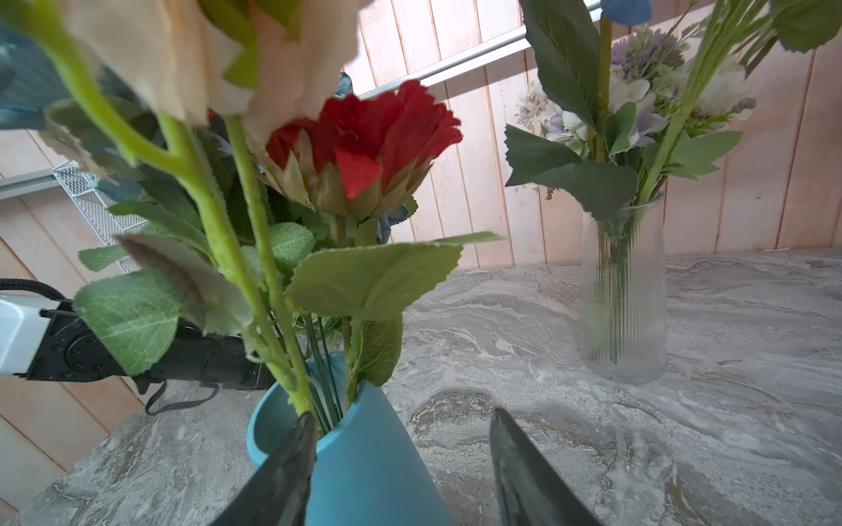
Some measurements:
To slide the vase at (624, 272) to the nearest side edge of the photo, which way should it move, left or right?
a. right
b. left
a. right
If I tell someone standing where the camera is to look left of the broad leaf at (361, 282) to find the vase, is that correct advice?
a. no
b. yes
a. no
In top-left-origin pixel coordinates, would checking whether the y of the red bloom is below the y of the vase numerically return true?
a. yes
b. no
a. yes
